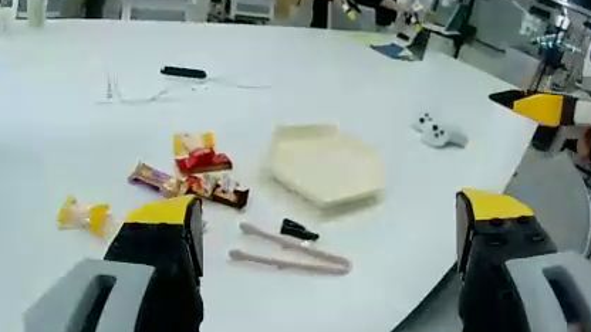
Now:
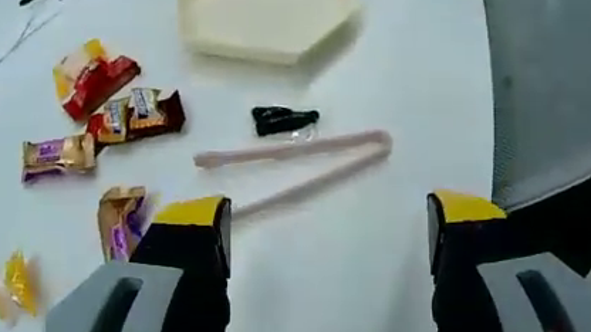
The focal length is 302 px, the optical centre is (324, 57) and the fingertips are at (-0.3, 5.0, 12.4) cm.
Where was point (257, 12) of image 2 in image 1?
[318, 167]
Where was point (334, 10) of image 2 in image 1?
[364, 184]
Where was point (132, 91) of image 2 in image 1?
[223, 176]
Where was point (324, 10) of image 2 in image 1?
[358, 182]
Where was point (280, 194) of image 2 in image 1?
[274, 260]
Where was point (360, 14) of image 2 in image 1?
[381, 193]
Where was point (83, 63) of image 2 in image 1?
[199, 144]
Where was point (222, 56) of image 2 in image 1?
[283, 183]
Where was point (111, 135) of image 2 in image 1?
[201, 191]
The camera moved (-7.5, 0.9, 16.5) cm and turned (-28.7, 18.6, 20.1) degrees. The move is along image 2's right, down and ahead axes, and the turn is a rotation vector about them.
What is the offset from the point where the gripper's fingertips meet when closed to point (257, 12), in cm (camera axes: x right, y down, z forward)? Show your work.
In image 1: (318, 167)
Lens distortion: too large to triangulate
Estimated depth: about 33.4 cm
Right of the camera: about -7.5 cm
Down from the camera: about -5.2 cm
Offset = (right, down, depth) - fingertips = (-7.5, -5.2, 33.4) - (-0.3, 5.0, 12.4) = (-7.2, -10.2, 21.0) cm
Between the fingers? no
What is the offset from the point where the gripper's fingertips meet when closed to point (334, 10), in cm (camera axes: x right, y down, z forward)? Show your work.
In image 1: (364, 184)
Lens distortion: too large to triangulate
Estimated depth: about 34.1 cm
Right of the camera = (x - centre x) * depth / focal length = (334 - 324) * 34.1 / 302 = 1.1 cm
Down from the camera = (y - centre y) * depth / focal length = (10 - 57) * 34.1 / 302 = -5.3 cm
Offset = (right, down, depth) - fingertips = (1.1, -5.3, 34.1) - (-0.3, 5.0, 12.4) = (1.4, -10.3, 21.7) cm
Between the fingers? no
